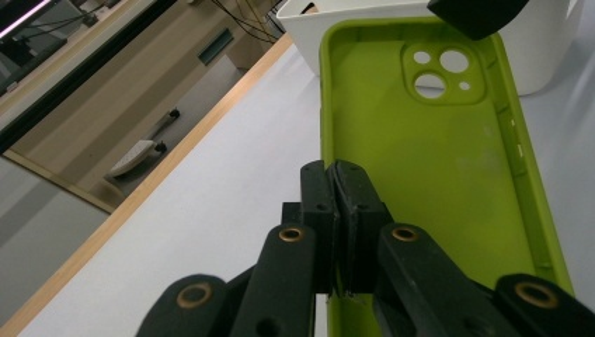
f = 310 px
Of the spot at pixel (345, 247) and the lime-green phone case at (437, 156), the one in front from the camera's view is the spot at pixel (345, 247).
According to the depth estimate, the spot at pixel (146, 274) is 33.8 cm from the camera.
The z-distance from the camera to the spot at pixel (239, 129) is 43.1 cm.
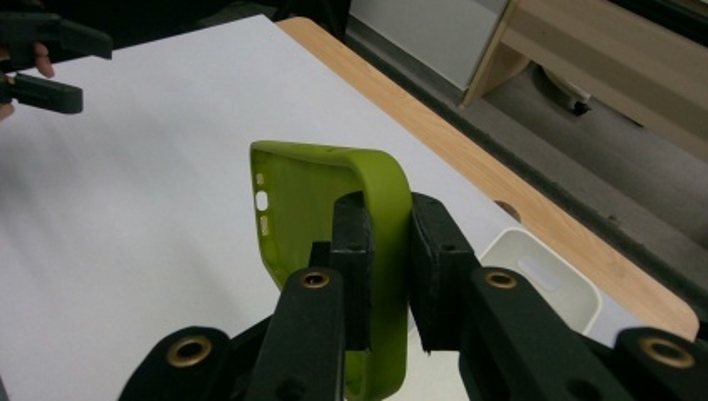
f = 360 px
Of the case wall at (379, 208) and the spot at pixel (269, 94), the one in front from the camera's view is the case wall at (379, 208).
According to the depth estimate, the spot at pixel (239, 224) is 39.5 cm from the camera.
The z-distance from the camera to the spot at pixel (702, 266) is 131.5 cm.
